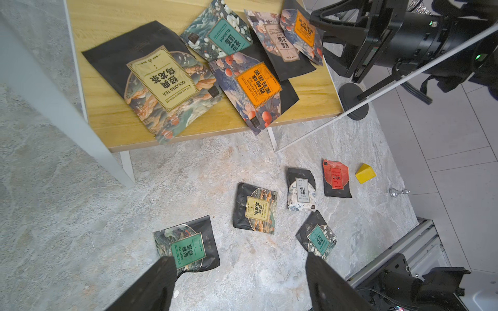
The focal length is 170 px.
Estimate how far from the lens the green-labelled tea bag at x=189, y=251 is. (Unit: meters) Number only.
0.268
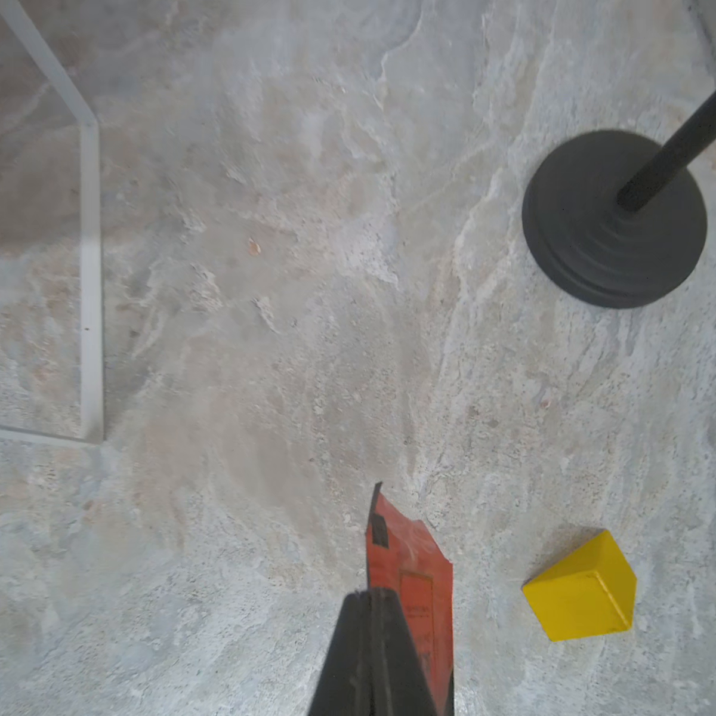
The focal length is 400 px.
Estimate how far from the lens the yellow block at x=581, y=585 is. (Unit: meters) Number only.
0.197
